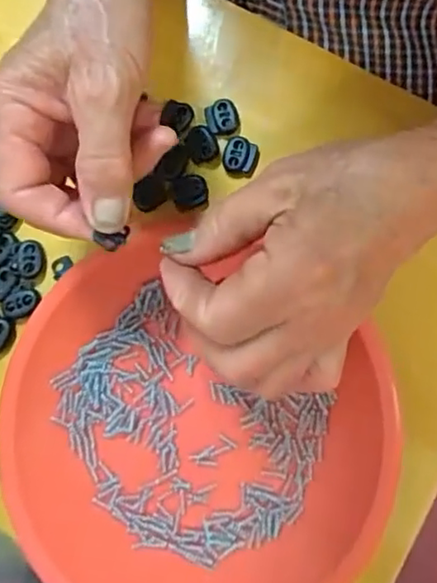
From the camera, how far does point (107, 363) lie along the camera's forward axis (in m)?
0.343

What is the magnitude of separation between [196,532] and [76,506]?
0.062 m

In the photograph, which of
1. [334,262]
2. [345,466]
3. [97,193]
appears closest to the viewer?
[334,262]

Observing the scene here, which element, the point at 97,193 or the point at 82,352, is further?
the point at 82,352

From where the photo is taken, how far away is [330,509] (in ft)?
1.049

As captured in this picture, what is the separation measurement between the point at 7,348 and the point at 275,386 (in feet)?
0.539

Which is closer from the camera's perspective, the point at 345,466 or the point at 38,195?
the point at 38,195

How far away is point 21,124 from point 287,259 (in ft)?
0.407

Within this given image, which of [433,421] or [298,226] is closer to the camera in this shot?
[298,226]

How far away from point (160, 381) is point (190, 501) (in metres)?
0.061

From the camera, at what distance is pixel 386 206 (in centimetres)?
23.0

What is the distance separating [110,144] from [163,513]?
0.640 feet

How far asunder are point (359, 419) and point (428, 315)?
0.074 meters

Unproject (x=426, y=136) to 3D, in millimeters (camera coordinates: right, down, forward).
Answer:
(86, -64, 235)

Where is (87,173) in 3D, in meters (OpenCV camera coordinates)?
(-0.055, -0.051, 0.249)

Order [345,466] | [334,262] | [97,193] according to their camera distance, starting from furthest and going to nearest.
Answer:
[345,466], [97,193], [334,262]

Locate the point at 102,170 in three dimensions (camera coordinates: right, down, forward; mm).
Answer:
(-49, -51, 245)

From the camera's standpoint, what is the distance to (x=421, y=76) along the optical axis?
1.122 feet

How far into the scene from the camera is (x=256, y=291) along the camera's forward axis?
22.9 centimetres

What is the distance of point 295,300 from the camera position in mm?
225

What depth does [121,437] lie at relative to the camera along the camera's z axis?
341 millimetres

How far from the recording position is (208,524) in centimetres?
33.5

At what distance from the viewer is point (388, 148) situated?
9.08 inches
